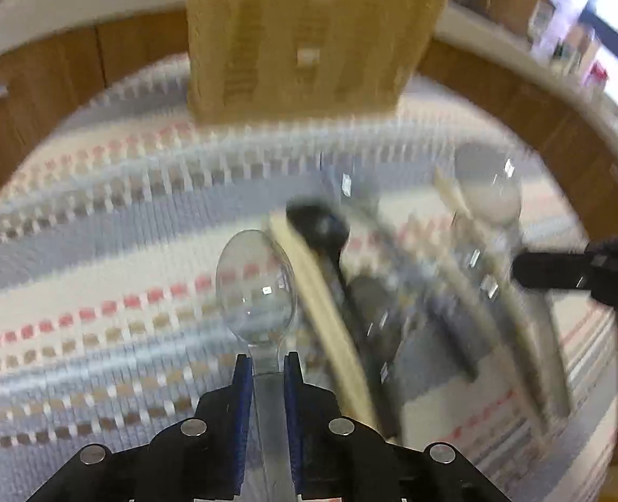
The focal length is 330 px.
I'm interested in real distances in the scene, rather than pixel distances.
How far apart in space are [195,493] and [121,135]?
0.23 metres

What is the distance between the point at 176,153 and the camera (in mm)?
199

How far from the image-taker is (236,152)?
21.0 cm

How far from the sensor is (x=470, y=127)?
12.54 inches

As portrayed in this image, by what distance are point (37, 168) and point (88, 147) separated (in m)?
0.04

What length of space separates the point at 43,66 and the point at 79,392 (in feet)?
1.03

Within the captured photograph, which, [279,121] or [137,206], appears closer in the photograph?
[137,206]

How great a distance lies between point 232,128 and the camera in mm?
222

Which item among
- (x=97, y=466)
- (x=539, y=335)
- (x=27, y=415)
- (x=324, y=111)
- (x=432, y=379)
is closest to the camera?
(x=97, y=466)

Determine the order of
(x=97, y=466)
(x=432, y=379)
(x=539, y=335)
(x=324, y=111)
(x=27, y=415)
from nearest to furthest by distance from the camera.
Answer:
1. (x=97, y=466)
2. (x=27, y=415)
3. (x=432, y=379)
4. (x=539, y=335)
5. (x=324, y=111)

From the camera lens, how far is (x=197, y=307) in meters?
0.15

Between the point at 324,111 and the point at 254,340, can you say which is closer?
the point at 254,340

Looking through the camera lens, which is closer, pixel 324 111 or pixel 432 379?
pixel 432 379

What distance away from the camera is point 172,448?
0.06 m

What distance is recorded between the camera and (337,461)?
0.217 ft

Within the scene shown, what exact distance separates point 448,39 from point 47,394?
22.32 inches

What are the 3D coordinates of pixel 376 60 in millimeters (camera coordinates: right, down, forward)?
(55, -146, 217)

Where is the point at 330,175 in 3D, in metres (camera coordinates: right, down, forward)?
(0.015, -0.051, 0.217)

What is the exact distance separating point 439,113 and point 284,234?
0.25 m

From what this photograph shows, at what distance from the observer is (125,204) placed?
17.1 centimetres

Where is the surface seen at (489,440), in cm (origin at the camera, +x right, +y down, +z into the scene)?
(11.0, 10.5, 14.7)

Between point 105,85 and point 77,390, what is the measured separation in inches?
12.36

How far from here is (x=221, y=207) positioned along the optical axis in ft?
0.60
